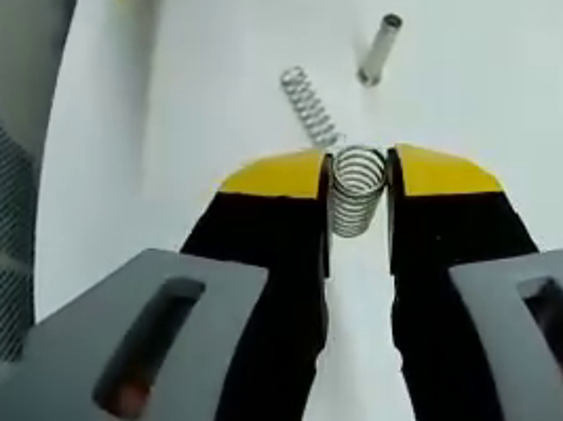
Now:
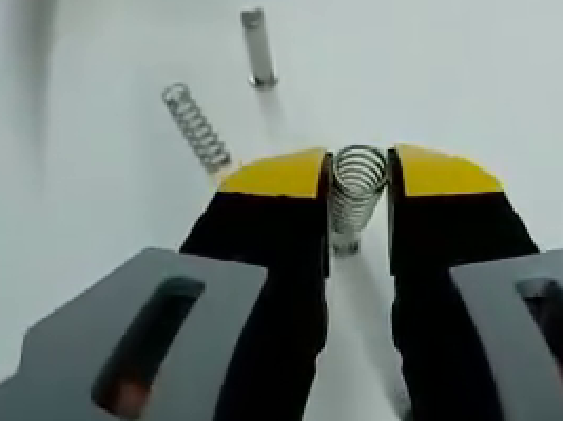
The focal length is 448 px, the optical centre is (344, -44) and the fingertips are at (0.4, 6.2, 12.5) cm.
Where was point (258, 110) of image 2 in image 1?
[361, 101]
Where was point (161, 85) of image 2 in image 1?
[280, 67]
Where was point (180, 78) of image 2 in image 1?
[298, 63]
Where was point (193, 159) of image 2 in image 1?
[302, 136]
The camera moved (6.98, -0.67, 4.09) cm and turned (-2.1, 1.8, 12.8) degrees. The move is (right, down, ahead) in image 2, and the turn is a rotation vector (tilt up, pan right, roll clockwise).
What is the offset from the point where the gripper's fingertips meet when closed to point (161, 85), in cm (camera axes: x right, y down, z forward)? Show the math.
Match in image 1: (280, 67)
Lens distortion: too large to triangulate
Depth ≈ 23.8 cm
Right of the camera ≈ -10.7 cm
Down from the camera ≈ 7.5 cm
Offset = (right, down, depth) - fingertips = (-10.7, 7.5, 23.8) - (0.4, 6.2, 12.5) = (-11.1, 1.3, 11.3) cm
If I closed now, would that point be between the fingertips? no
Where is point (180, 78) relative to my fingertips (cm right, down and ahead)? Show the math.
Match in image 1: (298, 63)
Lens distortion: too large to triangulate
Depth ≈ 24.3 cm
Right of the camera ≈ -9.6 cm
Down from the camera ≈ 7.2 cm
Offset = (right, down, depth) - fingertips = (-9.6, 7.2, 24.3) - (0.4, 6.2, 12.5) = (-10.0, 1.0, 11.8) cm
If I closed now, would that point be between the fingertips? no
